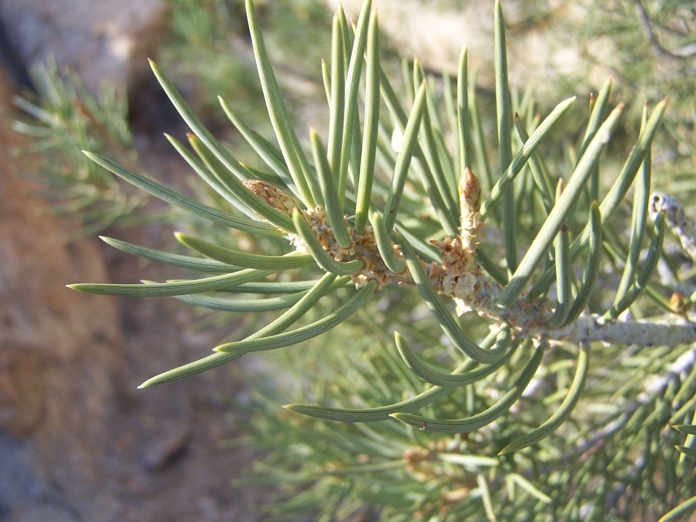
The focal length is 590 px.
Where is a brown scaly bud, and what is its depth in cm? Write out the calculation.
Pixel: (470, 208)
Edges: (468, 168), (472, 250)
Apparent span = sqrt((472 - 468)^2 + (250 - 168)^2) = 82 px
Actual span ≈ 1.4 cm
Distance from the camera = focal length * actual span / apparent span = 590 * 1.4 / 82 = 10.1 cm
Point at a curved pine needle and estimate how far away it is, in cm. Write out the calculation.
Pixel: (370, 127)
Edges: (361, 233), (376, 10)
Apparent span = sqrt((376 - 361)^2 + (233 - 10)^2) = 224 px
Actual span ≈ 3.3 cm
Distance from the camera = focal length * actual span / apparent span = 590 * 3.3 / 224 = 8.7 cm
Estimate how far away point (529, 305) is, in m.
0.106
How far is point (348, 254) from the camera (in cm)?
9.5
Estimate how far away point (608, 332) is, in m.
0.110
